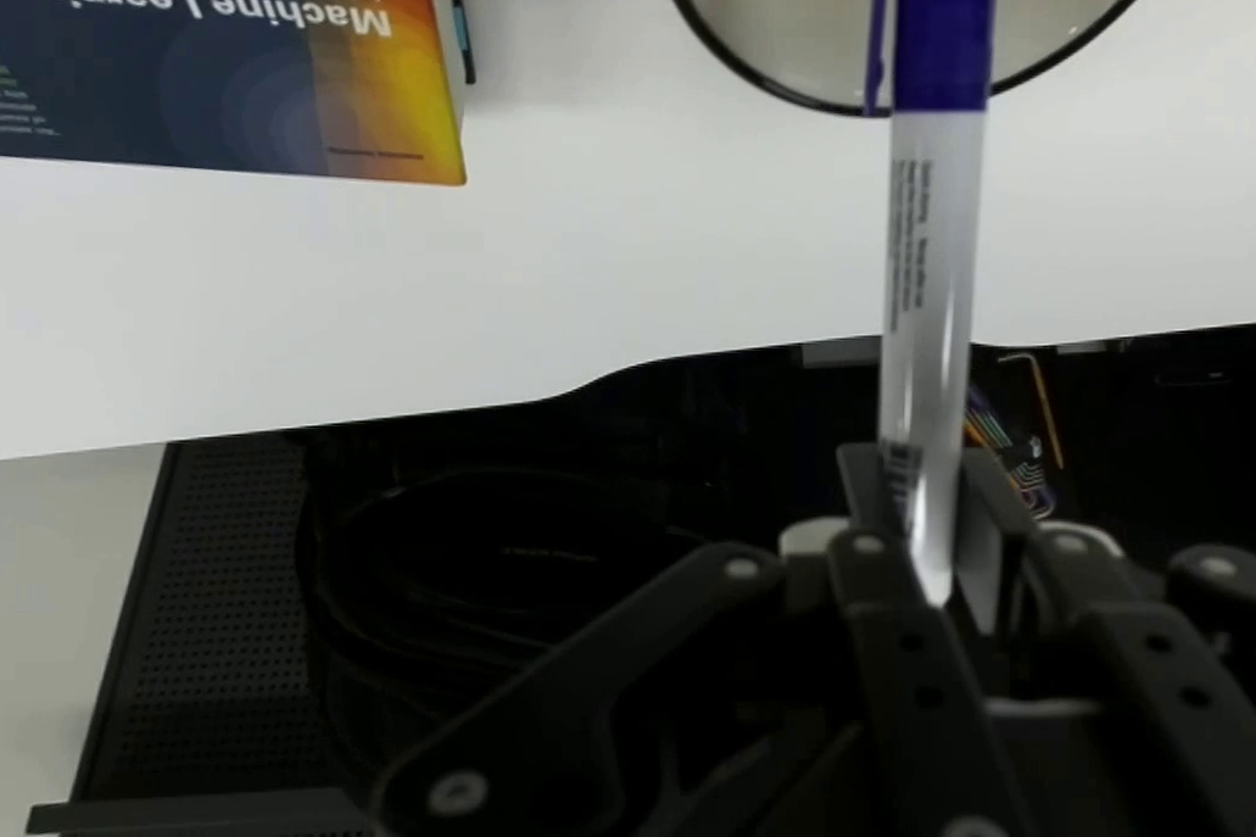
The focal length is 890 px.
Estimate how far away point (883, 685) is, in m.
0.091
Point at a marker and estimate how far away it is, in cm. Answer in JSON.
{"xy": [943, 55], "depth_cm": 13.2}
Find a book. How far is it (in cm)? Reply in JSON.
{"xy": [228, 65], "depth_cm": 22.8}
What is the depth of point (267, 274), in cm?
37.9
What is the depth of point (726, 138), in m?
0.320
